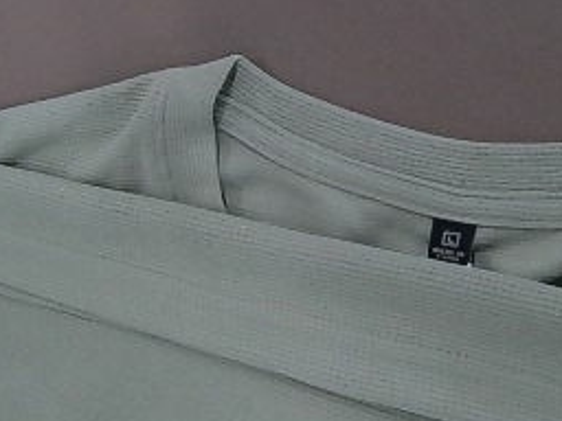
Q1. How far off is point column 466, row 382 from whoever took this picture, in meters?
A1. 0.324

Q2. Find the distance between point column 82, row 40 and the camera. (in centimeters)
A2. 37.1

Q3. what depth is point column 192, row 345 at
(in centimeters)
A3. 36.0

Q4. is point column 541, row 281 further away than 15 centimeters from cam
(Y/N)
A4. Y

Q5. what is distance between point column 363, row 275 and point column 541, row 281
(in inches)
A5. 2.3

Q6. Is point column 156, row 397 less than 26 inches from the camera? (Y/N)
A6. Y

